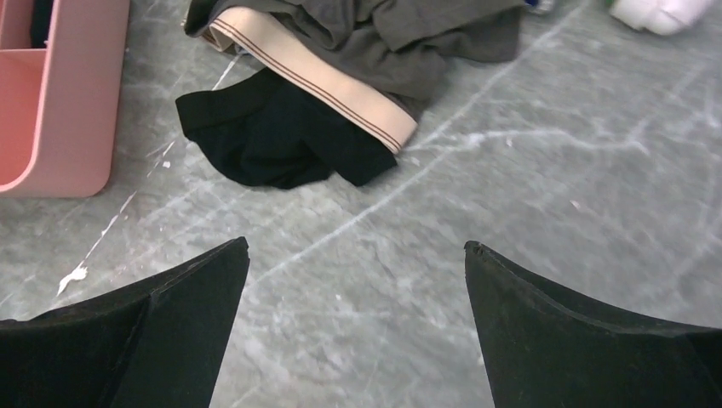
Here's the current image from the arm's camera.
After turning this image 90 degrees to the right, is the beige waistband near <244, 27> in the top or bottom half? top
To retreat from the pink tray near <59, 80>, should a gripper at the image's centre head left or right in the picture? right
